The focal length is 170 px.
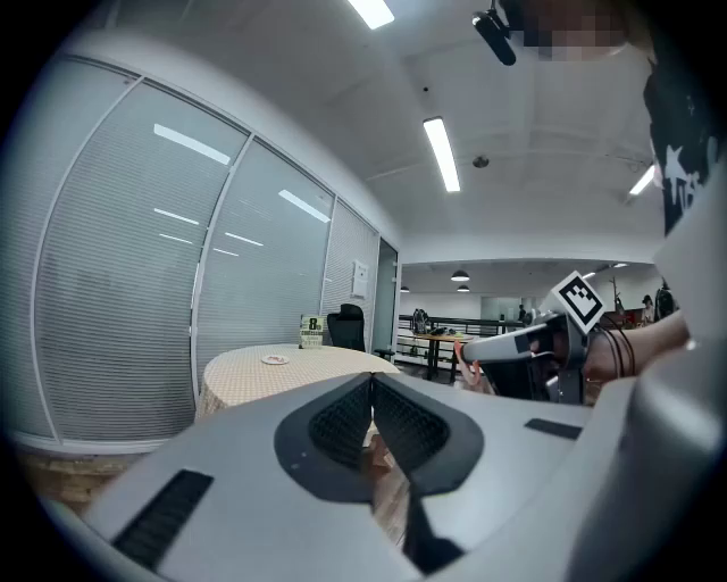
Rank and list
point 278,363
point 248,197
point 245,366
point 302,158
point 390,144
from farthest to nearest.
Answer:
point 390,144
point 302,158
point 248,197
point 278,363
point 245,366

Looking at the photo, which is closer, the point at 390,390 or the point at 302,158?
the point at 390,390

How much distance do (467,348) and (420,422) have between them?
0.15 m

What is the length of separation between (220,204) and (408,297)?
5.10 metres

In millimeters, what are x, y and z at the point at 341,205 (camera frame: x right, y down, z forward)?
(-305, -1067, 1997)

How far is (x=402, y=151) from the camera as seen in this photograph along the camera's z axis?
213.0 centimetres

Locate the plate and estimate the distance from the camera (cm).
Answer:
(275, 359), 84.7 cm

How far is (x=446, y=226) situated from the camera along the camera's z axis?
3204mm

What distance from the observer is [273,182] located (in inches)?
47.81

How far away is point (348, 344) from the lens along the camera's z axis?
1742mm

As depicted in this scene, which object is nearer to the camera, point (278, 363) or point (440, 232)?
point (278, 363)

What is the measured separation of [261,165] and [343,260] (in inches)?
51.46

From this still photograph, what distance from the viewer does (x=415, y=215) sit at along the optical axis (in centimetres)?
357.1

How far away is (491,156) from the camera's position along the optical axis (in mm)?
1678

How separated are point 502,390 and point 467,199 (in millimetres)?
3858

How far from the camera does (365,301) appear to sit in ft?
8.15

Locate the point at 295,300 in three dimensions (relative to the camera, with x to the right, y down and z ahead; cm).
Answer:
(-63.4, 9.1, 149.0)

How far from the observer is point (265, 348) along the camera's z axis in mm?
1051
